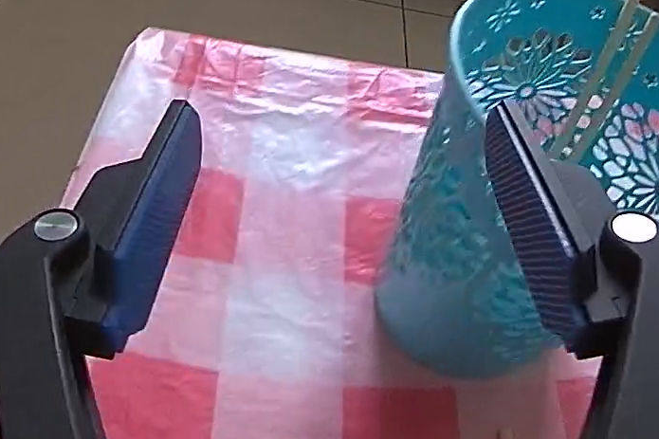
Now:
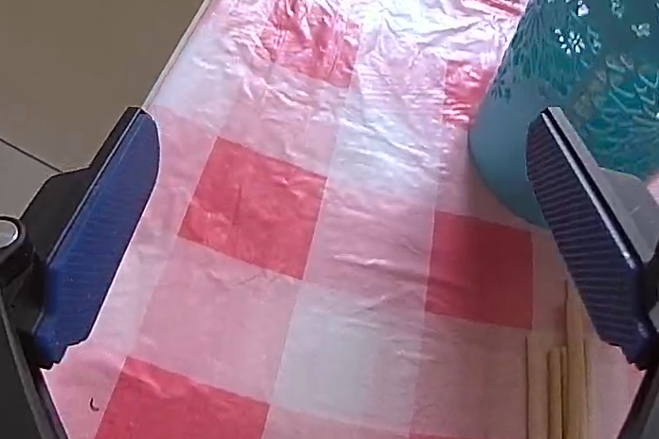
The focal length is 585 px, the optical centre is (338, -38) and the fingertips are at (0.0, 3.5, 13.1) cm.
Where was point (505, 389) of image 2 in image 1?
out of view
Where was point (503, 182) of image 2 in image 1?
[418, 341]
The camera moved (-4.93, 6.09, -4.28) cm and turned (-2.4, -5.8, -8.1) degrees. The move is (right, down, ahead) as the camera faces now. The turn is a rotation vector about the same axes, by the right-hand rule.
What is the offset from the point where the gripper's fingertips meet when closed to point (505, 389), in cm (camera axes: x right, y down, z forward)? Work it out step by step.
In image 1: out of view, so can't triangulate
Depth by eye ≈ 19.0 cm
Right of the camera ≈ 7.0 cm
Down from the camera ≈ 18.0 cm
Offset = (right, down, depth) − fingertips = (7.0, 18.0, 19.0) − (0.0, 3.5, 13.1) = (7.0, 14.5, 5.9) cm
Between the fingers? no
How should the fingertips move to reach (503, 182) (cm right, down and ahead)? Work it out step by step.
In image 1: (418, 341)
Lens distortion: too large to triangulate
Depth by eye ≈ 27.1 cm
Right of the camera ≈ 8.3 cm
Down from the camera ≈ 11.1 cm
Offset = (right, down, depth) − fingertips = (8.3, 11.1, 27.1) − (0.0, 3.5, 13.1) = (8.3, 7.6, 14.0) cm
Between the fingers? no
